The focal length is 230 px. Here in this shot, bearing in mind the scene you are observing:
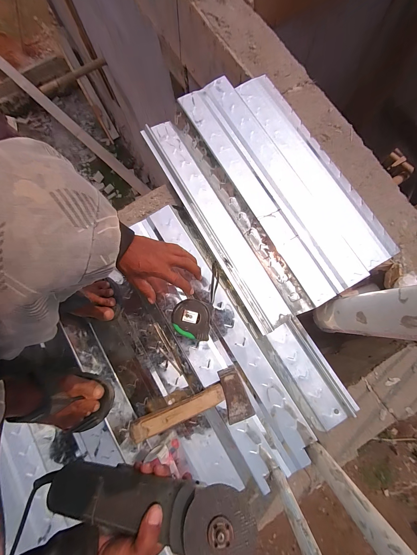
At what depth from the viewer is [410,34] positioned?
4.013ft

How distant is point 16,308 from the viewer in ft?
0.481

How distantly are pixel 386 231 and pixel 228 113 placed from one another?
18.97 inches

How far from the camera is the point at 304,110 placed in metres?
0.622

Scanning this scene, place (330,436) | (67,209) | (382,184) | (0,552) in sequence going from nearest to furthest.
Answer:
(67,209), (0,552), (330,436), (382,184)

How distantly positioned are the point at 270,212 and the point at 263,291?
179mm

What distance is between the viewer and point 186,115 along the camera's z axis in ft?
1.866

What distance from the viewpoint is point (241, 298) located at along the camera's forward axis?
517 millimetres

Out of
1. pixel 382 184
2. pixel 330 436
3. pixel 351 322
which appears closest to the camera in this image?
pixel 351 322

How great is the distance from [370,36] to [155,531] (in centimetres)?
214.5

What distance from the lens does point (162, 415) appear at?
42.8cm

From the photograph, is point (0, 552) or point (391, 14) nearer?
point (0, 552)

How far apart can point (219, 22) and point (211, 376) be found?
100.5 cm

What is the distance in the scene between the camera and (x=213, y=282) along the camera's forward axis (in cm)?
50.1

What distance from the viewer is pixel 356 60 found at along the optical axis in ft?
4.621

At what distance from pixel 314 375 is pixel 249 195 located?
0.423 metres

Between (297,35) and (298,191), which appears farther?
(297,35)

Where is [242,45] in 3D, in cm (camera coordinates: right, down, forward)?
(9.8, -66.9, 65.5)

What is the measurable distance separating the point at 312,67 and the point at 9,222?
203.7 centimetres

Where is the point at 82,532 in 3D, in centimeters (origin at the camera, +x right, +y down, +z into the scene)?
(-16.5, 33.4, 29.8)

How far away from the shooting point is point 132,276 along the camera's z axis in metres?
0.394

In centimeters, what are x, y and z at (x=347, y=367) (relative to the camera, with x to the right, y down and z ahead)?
(38.0, 24.7, 62.3)

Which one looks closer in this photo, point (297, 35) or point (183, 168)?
point (183, 168)
